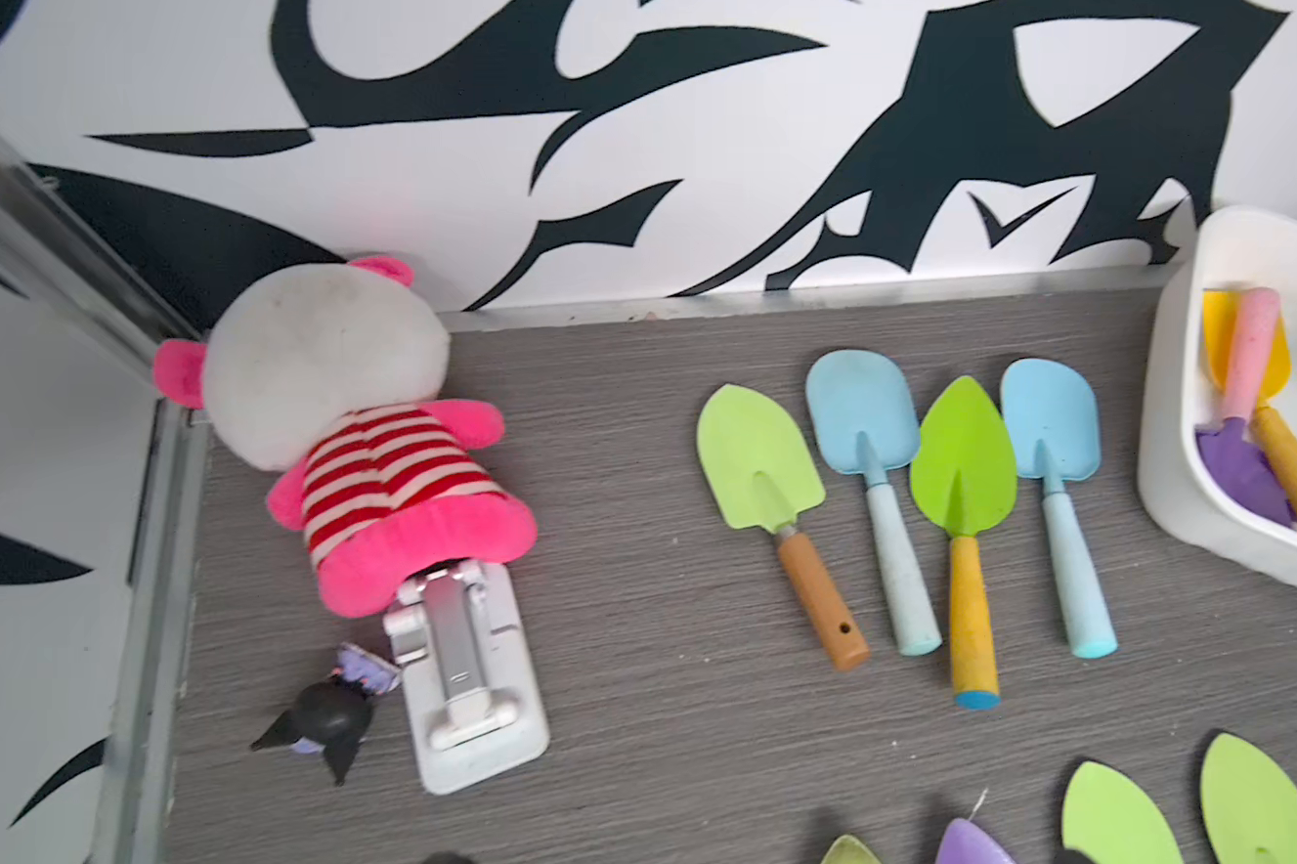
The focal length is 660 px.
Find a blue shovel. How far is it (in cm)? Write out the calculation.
Location: (1048, 401)
Edge pixels: (1036, 358), (1113, 651)
Size in the image = √((1113 - 1036)² + (651 - 358)²) = 303 px
Actual size ≈ 20.0 cm
Depth = focal length × actual size / size in the image = 660 × 20.0 / 303 = 43.6 cm
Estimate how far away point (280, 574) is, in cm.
38.0
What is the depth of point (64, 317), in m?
0.379
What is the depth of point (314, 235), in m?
0.393
